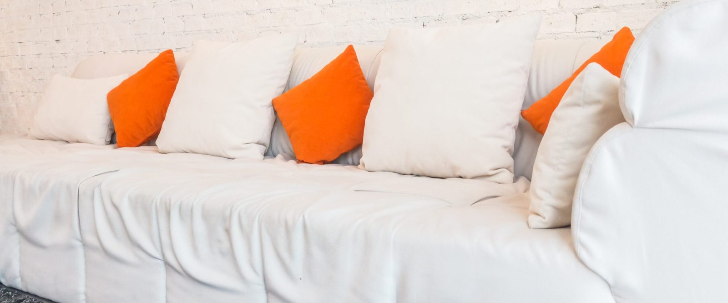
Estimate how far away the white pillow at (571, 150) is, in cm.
104.4
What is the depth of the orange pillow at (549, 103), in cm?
162.4
